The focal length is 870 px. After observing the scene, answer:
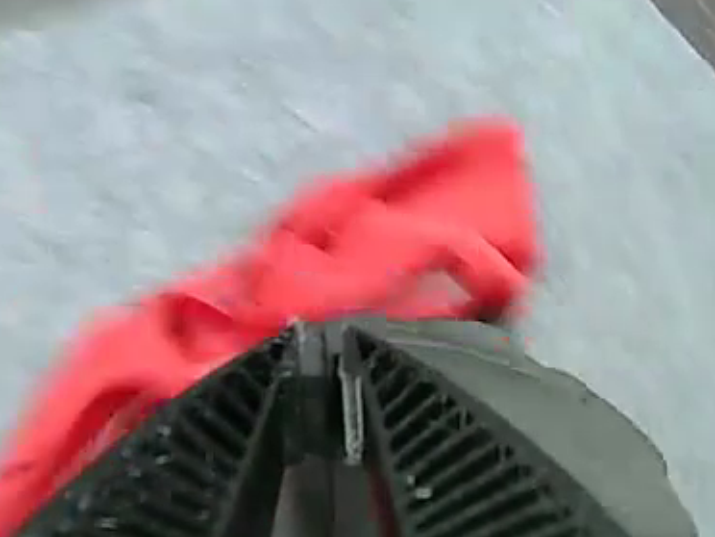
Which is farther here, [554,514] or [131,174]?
[131,174]

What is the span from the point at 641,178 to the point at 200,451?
0.343 m

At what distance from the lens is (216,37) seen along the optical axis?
0.402 metres

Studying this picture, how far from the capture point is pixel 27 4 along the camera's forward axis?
4.011 feet

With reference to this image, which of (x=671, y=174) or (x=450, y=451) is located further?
(x=671, y=174)

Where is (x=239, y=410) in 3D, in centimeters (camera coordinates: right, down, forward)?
(-1.5, 1.8, 11.3)

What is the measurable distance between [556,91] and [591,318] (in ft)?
0.381

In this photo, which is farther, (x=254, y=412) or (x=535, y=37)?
(x=535, y=37)

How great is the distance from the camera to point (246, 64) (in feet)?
1.305

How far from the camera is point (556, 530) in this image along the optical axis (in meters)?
0.089

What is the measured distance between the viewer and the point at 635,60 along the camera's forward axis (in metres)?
0.433

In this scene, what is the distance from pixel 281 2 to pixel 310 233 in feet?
0.500

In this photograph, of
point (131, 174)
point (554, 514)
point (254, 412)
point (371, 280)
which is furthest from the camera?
point (131, 174)

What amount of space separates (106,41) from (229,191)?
0.095 metres

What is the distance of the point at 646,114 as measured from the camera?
1.381 feet

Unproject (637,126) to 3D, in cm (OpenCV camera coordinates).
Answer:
(13.5, -6.9, 41.8)

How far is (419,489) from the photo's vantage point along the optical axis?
0.096 m

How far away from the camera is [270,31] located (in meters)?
0.407

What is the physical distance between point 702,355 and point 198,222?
219 millimetres

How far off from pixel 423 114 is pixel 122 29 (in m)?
0.144

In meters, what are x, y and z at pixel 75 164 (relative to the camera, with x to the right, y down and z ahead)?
(-0.118, -0.044, 0.366)

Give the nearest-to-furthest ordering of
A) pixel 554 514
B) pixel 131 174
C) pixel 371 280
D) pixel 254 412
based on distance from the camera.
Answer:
1. pixel 554 514
2. pixel 254 412
3. pixel 371 280
4. pixel 131 174

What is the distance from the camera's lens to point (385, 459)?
0.101 metres
